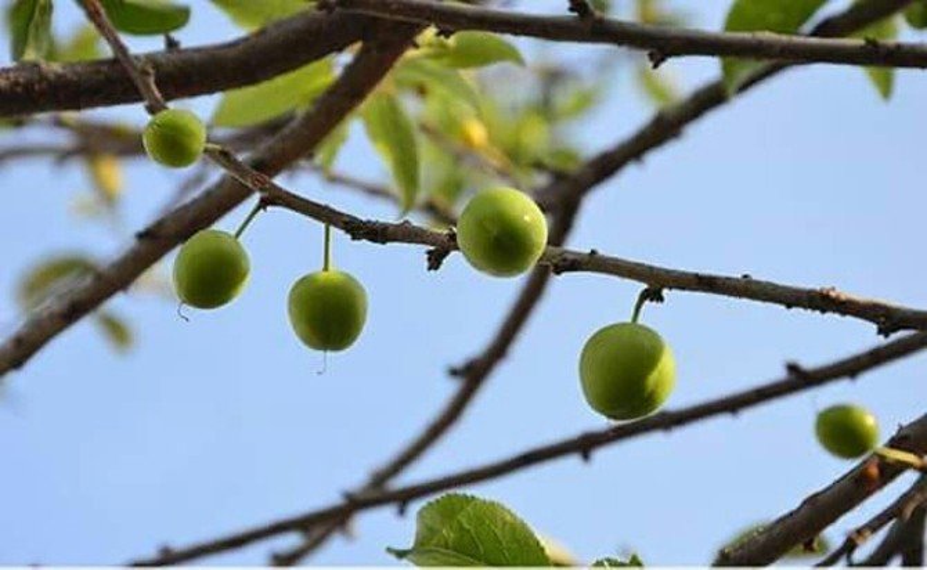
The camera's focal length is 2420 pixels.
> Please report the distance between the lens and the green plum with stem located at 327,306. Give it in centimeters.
62.9 cm from the camera.
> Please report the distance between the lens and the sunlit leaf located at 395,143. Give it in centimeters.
86.2 cm from the camera.
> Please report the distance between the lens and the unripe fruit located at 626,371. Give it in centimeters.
61.1 cm from the camera.
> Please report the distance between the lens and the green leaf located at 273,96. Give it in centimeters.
82.7 cm from the camera.
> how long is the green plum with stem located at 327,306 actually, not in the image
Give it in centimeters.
About 3.2 cm, I think.
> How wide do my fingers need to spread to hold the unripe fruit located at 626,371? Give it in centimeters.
Around 2.4 cm across.
